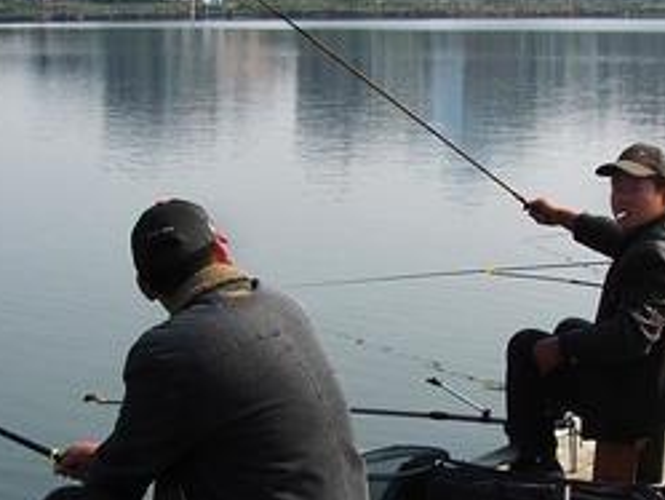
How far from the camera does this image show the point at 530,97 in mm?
45404

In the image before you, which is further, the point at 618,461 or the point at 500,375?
the point at 500,375

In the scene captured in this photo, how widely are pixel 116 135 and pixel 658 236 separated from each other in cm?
2908

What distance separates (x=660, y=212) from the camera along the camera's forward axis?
630 centimetres

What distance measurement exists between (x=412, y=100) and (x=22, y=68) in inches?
944

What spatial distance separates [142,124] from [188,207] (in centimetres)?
3365

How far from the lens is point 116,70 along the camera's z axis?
6109cm

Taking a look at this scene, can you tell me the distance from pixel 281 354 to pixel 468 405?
261 inches

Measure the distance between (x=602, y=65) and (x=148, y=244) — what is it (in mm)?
60401

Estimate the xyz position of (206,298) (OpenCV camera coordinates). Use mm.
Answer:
(-301, 115, 4231)

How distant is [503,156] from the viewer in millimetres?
30197

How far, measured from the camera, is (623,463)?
6514 mm

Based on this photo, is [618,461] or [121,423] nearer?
[121,423]

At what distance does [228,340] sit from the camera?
4.11 meters

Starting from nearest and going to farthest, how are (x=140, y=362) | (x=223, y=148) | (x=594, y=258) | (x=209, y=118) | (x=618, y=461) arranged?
(x=140, y=362), (x=618, y=461), (x=594, y=258), (x=223, y=148), (x=209, y=118)

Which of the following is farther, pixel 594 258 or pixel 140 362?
pixel 594 258

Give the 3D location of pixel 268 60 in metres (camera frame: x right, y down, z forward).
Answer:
(-2.52, -7.43, 69.60)

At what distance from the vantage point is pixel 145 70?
2404 inches

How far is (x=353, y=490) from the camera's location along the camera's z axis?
4.35 m

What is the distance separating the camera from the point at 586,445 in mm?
7684

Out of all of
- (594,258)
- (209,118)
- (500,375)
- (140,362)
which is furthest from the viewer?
(209,118)

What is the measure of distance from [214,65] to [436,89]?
18.7m

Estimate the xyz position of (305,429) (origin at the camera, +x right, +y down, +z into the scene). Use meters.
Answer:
(-0.06, 0.42, 4.18)
